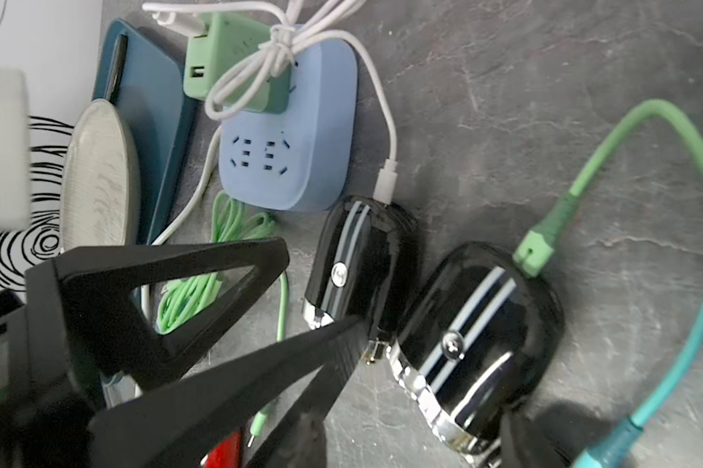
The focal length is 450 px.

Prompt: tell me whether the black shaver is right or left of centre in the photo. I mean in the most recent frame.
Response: right

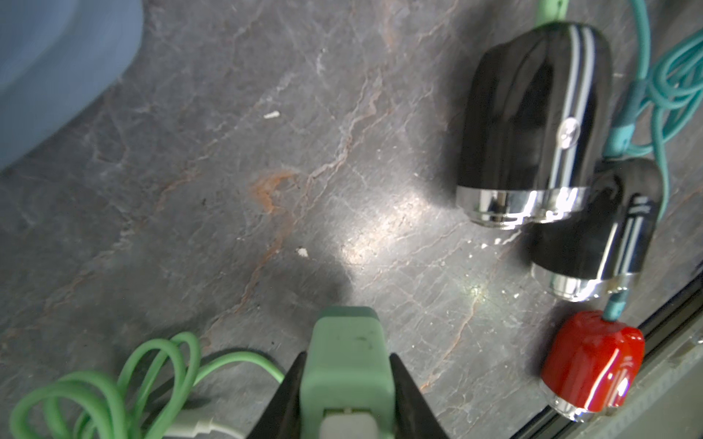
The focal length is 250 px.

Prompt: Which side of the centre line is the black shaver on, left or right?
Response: right

